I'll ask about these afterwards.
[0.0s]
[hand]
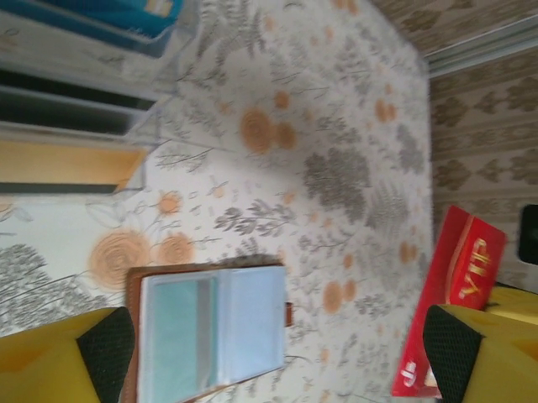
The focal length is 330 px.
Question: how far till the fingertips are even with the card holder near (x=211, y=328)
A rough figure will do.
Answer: 0.12 meters

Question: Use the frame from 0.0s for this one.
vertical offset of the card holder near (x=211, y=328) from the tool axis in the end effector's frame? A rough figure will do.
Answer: down: 0.13 meters

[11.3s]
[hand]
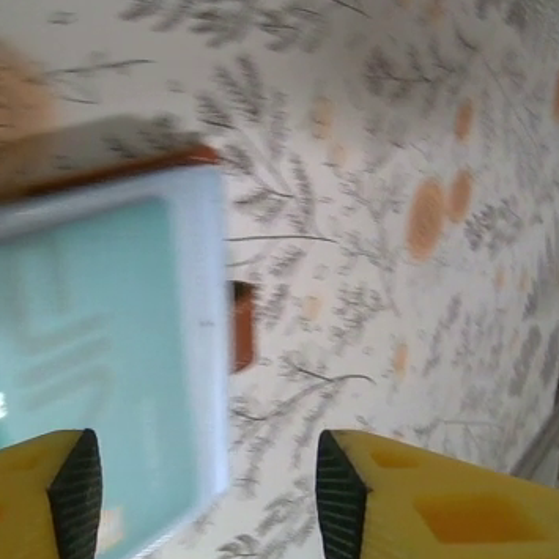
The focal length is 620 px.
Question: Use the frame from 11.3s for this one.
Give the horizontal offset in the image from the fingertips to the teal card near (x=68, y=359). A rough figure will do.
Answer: left: 0.03 meters

